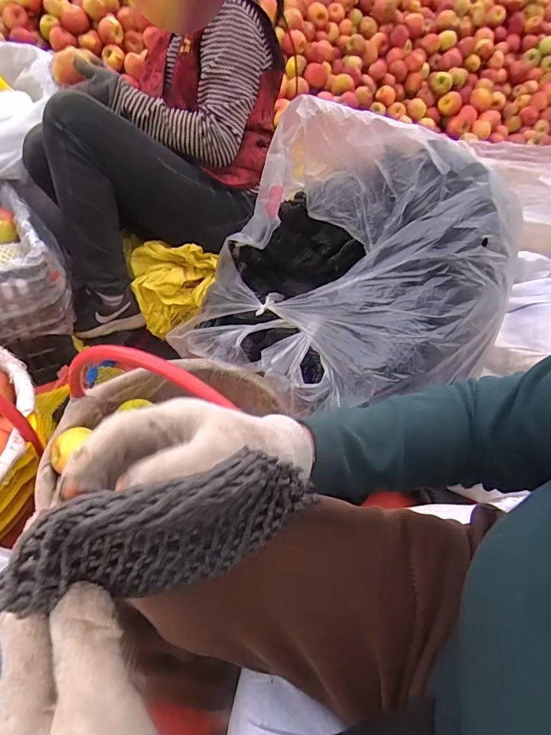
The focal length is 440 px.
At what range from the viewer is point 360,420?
322 mm

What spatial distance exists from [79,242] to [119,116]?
253 mm

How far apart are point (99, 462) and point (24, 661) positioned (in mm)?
82

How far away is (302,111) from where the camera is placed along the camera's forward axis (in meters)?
0.65

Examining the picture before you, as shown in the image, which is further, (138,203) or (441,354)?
(138,203)

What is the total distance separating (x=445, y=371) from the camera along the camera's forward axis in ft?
1.99

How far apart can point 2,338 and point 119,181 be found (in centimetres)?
37.8

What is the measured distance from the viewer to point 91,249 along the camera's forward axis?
0.90m

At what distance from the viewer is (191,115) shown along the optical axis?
0.88m

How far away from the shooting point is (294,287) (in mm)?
864

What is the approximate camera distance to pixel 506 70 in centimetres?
192.7

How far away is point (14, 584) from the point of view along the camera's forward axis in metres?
0.16

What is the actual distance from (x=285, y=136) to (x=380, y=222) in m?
0.20

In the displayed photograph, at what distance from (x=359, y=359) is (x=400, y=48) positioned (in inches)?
65.76

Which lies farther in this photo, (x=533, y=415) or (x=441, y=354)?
(x=441, y=354)

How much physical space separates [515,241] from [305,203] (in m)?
0.55

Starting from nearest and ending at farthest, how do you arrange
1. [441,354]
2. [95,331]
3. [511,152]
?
1. [441,354]
2. [95,331]
3. [511,152]

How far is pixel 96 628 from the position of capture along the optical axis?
0.573 feet

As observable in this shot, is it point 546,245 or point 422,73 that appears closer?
point 546,245

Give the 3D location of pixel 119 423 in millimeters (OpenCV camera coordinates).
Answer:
(-81, 29, 228)

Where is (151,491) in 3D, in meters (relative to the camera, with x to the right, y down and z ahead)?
(-0.047, 0.047, 0.169)

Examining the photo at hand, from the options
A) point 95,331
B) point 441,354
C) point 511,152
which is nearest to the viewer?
point 441,354

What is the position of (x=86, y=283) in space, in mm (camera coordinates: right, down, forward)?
(-406, -181, 951)
